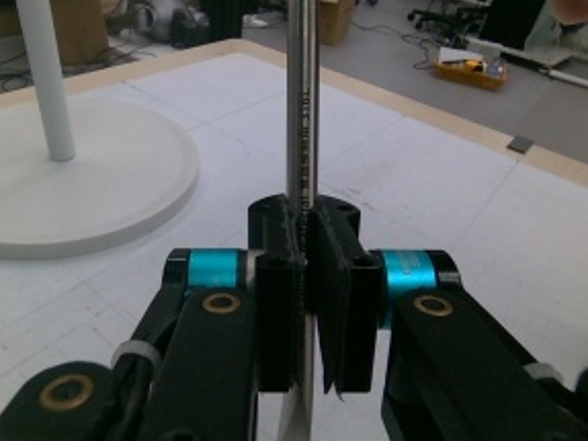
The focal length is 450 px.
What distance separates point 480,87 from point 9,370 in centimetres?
278.5

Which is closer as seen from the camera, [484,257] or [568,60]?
[484,257]

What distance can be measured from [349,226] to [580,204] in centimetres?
41.1

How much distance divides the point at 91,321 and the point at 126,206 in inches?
3.55

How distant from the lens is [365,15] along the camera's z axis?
11.978 feet

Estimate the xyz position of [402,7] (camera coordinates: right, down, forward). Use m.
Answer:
(0.964, -1.912, 4.036)

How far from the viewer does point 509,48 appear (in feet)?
10.211

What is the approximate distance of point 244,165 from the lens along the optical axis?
1.251 feet

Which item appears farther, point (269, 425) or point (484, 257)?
point (484, 257)

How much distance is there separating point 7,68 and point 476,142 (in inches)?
86.59

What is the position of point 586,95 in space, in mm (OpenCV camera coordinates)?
(1733, -745, 2772)

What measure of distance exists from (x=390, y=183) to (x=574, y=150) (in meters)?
2.098

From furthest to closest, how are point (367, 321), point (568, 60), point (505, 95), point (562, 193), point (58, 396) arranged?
point (568, 60), point (505, 95), point (562, 193), point (367, 321), point (58, 396)

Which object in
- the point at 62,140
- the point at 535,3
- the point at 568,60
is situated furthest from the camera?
the point at 568,60

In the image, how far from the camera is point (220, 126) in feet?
1.413

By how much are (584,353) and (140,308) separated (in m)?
0.261

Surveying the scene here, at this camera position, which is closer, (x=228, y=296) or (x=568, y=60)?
(x=228, y=296)

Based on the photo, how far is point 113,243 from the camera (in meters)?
0.278

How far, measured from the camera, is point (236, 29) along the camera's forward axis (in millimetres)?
1468

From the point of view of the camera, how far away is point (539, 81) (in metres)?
2.869

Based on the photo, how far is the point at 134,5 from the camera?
7.824 feet

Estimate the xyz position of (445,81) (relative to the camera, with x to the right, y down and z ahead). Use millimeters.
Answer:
(867, -805, 2628)

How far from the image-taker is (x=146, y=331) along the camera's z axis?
6.9cm
